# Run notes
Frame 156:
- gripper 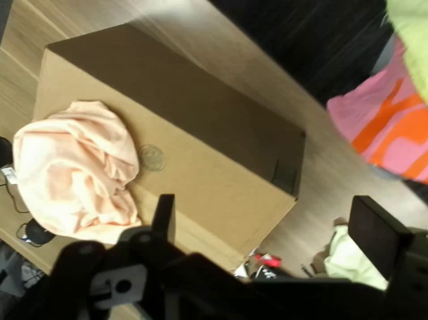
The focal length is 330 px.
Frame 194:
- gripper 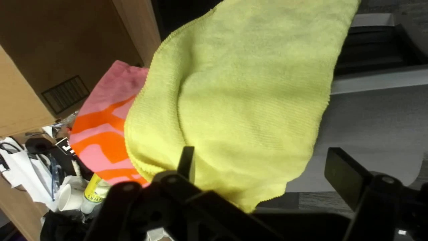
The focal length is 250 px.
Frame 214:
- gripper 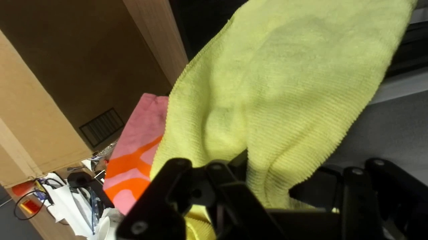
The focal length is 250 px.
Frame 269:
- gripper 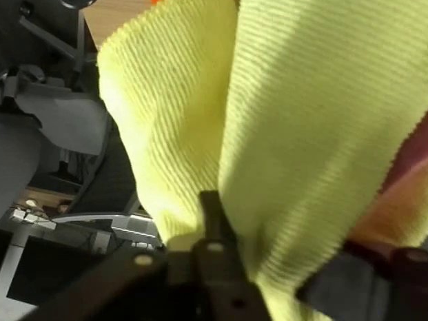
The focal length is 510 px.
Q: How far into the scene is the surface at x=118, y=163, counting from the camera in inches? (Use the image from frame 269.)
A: 79
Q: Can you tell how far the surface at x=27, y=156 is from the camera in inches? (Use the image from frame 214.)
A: 18
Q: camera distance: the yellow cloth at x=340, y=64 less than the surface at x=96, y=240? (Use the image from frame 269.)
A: yes
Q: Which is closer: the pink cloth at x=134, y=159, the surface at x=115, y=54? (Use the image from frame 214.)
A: pink cloth at x=134, y=159
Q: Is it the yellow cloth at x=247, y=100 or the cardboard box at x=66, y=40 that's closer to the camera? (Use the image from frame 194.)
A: yellow cloth
